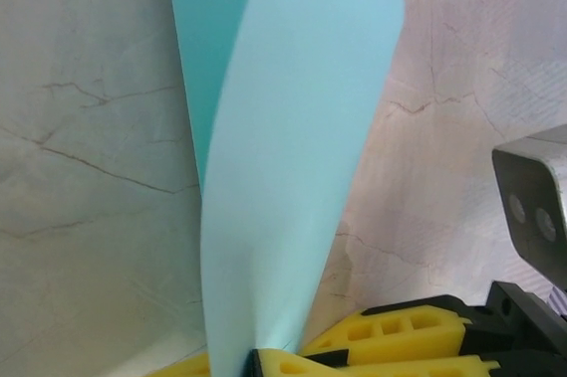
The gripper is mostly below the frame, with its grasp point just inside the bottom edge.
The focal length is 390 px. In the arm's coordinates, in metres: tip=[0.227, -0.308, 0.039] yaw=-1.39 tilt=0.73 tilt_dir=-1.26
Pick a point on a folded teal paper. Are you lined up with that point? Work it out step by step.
Folded teal paper: at (278, 179)
Going straight down, the gripper lands at: (191, 325)
Error right in the image ≈ 0.027 m
Error up in the image ≈ 0.038 m
Image right, in the arm's axes = (cos(yaw), sin(yaw)) = (cos(-1.39), sin(-1.39)) = (0.180, -0.984)
Image up, in the arm's axes = (-sin(yaw), cos(yaw)) = (0.984, 0.180)
Move = error right × image right + error up × image up = 0.027 × (0.180, -0.984) + 0.038 × (0.984, 0.180) = (0.042, -0.020) m
New position = tip + move = (0.227, -0.308) + (0.042, -0.020) = (0.269, -0.328) m
Length of the move = √(0.042² + (-0.020)²) = 0.047 m
Lined up (within 0.02 m)? 0.047 ≥ 0.02, so no
